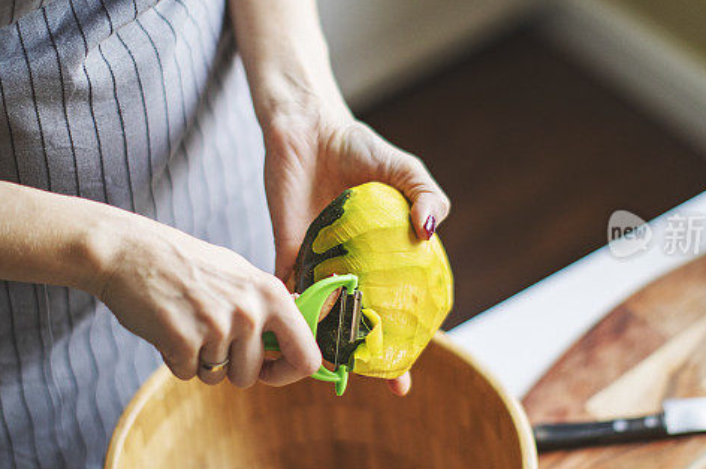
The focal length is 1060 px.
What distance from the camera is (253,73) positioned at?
108 centimetres

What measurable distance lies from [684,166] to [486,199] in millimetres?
469

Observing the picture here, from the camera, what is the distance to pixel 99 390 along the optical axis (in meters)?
1.12

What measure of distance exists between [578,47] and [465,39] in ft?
0.96

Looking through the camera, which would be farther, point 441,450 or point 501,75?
point 501,75

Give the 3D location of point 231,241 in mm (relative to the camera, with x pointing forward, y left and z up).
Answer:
(1193, 138, -8)

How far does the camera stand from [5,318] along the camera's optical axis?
101cm

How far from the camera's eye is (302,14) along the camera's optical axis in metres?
1.09

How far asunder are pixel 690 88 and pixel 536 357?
5.27 feet

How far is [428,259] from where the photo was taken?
2.89ft

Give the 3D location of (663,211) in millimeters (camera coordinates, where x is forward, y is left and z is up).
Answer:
(2365, -693, 52)

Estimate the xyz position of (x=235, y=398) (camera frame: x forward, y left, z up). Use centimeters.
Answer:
(100, 11, -15)

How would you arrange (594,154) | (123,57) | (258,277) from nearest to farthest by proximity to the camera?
(258,277)
(123,57)
(594,154)

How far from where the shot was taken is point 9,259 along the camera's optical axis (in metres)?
0.79

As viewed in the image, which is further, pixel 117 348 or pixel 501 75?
pixel 501 75

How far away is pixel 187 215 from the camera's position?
43.9 inches

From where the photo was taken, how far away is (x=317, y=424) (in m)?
1.04

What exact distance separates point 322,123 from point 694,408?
458mm

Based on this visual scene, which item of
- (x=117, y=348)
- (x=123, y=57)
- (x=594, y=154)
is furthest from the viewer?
(x=594, y=154)

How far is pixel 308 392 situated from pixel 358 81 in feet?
5.44

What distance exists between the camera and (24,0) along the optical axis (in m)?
0.82

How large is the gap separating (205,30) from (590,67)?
72.8 inches
